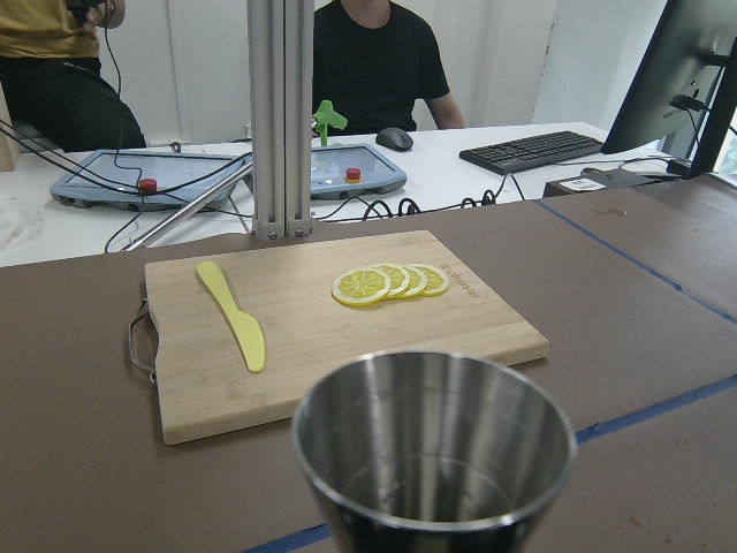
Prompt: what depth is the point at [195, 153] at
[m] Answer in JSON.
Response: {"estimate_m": 1.183}

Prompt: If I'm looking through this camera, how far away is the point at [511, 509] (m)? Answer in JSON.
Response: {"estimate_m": 0.192}

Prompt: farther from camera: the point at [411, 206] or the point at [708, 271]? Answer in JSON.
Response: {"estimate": "point at [411, 206]"}

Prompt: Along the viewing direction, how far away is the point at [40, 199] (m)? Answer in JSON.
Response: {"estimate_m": 0.931}

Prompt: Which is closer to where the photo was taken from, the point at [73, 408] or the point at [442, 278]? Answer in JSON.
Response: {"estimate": "point at [73, 408]"}

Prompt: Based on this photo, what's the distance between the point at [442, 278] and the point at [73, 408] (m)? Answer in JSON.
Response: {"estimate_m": 0.352}

